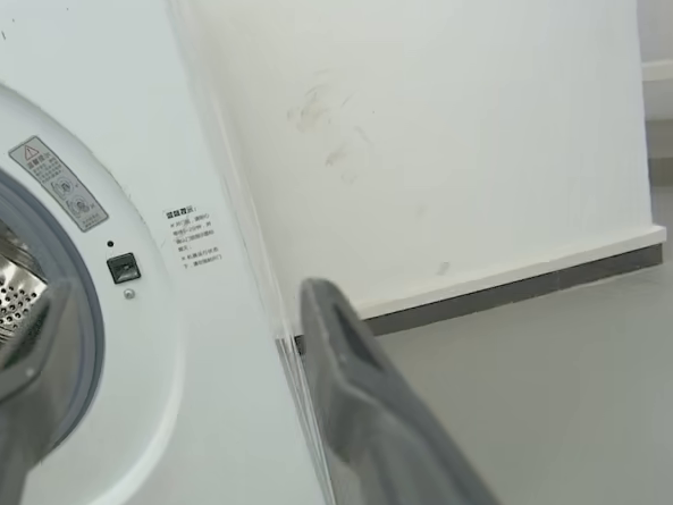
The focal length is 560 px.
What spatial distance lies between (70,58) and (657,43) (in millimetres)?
1467

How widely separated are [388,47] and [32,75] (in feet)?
2.358

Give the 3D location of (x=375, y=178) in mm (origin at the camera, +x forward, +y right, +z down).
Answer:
(1046, 62, -129)

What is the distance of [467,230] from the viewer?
1.112 meters

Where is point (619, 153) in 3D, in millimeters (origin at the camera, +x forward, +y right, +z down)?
(1107, 466, -167)

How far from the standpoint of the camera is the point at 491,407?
92.9 centimetres

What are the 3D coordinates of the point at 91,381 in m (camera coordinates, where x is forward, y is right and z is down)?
(0.460, -0.213, 0.115)

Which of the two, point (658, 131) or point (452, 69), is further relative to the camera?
point (658, 131)

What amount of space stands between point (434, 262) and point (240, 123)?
447mm

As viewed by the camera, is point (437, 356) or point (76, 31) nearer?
point (76, 31)

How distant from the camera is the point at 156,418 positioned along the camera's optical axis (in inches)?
18.74

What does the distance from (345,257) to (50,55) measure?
0.790 meters

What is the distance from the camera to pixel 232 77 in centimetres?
92.6

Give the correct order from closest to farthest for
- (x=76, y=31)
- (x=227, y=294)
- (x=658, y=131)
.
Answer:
1. (x=76, y=31)
2. (x=227, y=294)
3. (x=658, y=131)

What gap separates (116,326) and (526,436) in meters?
0.641

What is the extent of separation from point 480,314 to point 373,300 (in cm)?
20.0

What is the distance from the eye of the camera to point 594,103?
106.5 cm

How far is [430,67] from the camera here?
99.4 cm

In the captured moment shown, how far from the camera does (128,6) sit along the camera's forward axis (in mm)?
340

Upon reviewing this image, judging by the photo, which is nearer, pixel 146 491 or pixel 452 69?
pixel 146 491

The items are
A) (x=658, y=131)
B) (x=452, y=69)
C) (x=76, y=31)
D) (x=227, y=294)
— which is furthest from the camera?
(x=658, y=131)

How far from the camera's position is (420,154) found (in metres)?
1.044

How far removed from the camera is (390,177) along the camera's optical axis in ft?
3.448
